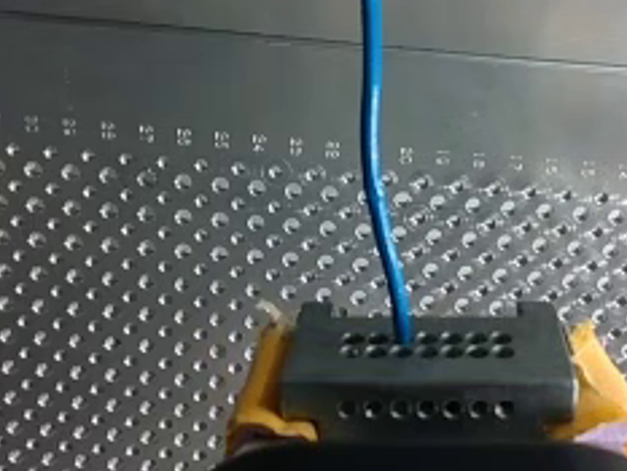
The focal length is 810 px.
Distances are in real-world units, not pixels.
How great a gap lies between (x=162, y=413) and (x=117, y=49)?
0.212m

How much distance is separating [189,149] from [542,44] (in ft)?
0.642

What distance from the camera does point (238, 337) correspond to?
0.483 meters

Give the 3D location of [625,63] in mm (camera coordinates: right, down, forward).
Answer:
(163, -90, 409)

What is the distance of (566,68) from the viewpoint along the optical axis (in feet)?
1.355

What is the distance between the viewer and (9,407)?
20.04 inches

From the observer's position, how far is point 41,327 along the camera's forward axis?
491 millimetres

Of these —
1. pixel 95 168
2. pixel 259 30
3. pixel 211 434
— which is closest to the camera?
pixel 259 30

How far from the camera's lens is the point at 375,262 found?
45.7 cm

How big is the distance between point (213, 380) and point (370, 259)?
122 mm

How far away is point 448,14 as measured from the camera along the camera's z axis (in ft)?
1.353

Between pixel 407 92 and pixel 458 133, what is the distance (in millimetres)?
35

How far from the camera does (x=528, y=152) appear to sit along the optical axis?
0.429 meters

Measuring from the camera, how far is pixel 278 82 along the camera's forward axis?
1.420 ft

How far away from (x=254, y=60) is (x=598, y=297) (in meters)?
0.232

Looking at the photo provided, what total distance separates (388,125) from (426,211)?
52 millimetres

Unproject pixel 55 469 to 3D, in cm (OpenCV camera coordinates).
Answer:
(-15.6, 14.3, 51.9)

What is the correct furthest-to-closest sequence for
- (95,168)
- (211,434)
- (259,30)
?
1. (211,434)
2. (95,168)
3. (259,30)

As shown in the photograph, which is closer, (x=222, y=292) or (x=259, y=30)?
(x=259, y=30)

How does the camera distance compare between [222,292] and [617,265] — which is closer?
[617,265]

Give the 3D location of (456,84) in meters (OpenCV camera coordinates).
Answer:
(0.075, -0.080, 0.422)

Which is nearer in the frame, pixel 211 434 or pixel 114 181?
pixel 114 181

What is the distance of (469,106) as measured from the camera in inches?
16.73
